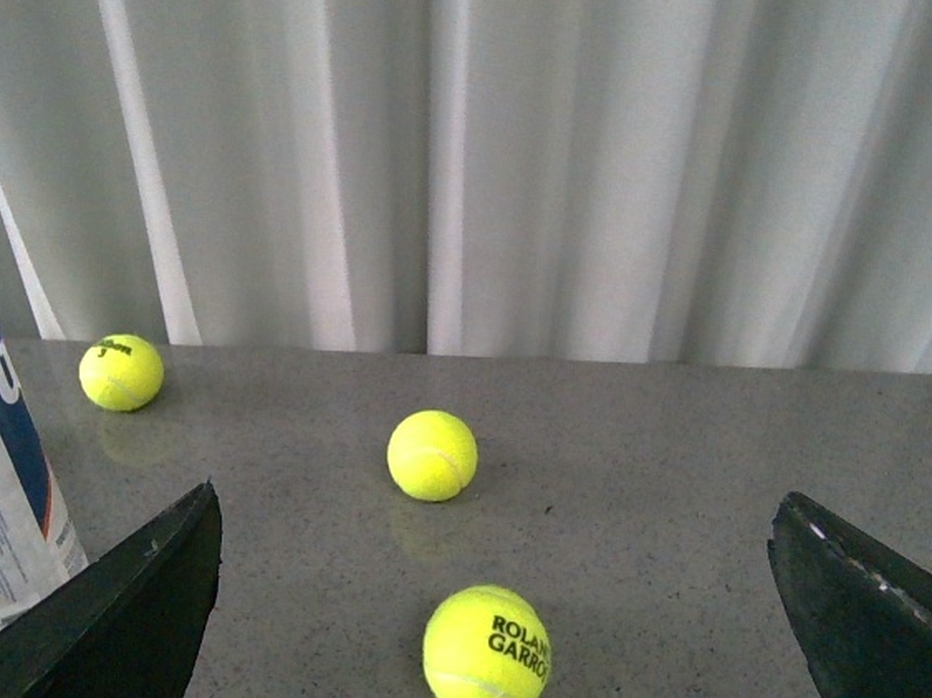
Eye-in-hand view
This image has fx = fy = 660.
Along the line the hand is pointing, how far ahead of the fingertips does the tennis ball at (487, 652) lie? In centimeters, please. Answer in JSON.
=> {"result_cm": 13.5}
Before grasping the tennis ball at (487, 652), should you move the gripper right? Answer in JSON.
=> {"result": true}
